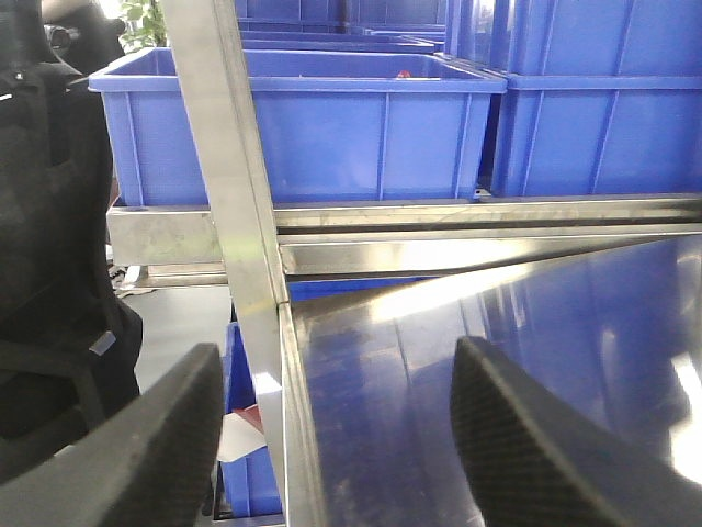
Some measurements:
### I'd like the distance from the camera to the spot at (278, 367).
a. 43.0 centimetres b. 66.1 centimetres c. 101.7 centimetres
b

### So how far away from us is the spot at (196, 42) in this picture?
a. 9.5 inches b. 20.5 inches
b

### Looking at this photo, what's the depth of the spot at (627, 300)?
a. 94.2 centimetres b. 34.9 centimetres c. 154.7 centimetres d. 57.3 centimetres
d

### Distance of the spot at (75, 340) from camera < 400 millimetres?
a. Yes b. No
b

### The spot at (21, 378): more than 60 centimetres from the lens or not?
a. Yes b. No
a

